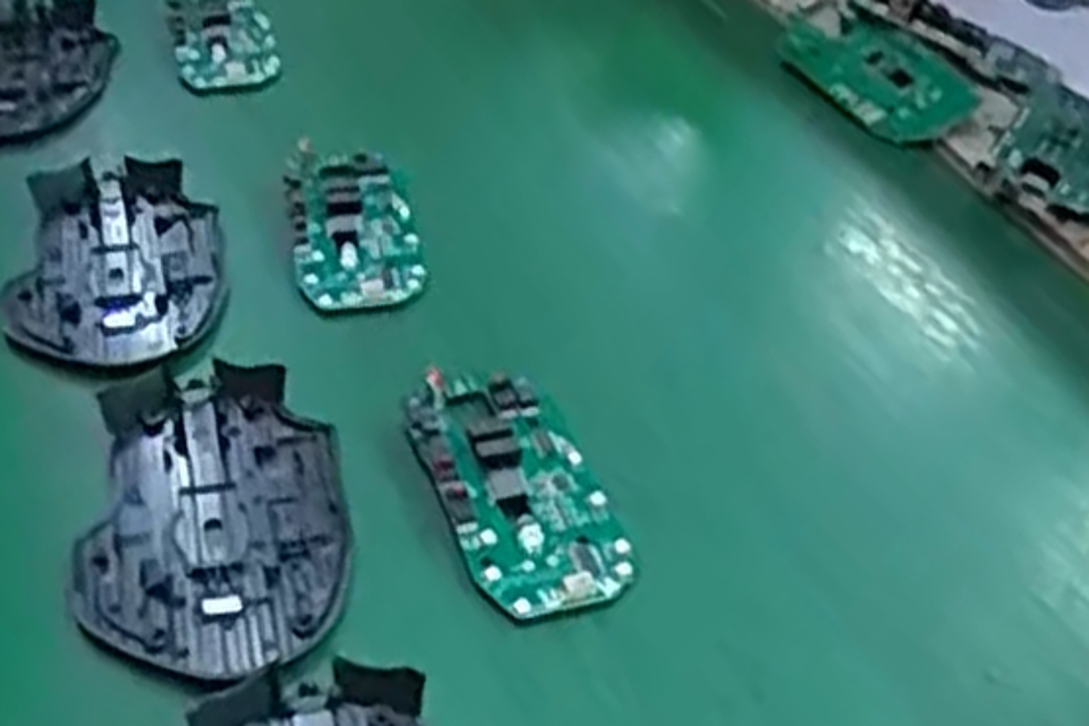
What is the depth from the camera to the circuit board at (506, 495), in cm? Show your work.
Edge pixels: (430, 368), (556, 615)
Actual size parallel to the image plane ≈ 8.1 cm
Apparent size = √((556 - 430)² + (615 - 368)²) = 277 px
Focal length ≈ 1440 px
Distance = focal length × actual size / apparent size = 1440 × 8.1 / 277 = 42.1 cm
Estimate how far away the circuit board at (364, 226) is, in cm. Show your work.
Edge pixels: (355, 151), (355, 311)
Actual size parallel to the image plane ≈ 5.8 cm
Apparent size = 311 - 151 = 160 px
Distance = focal length × actual size / apparent size = 1440 × 5.8 / 160 = 52.2 cm
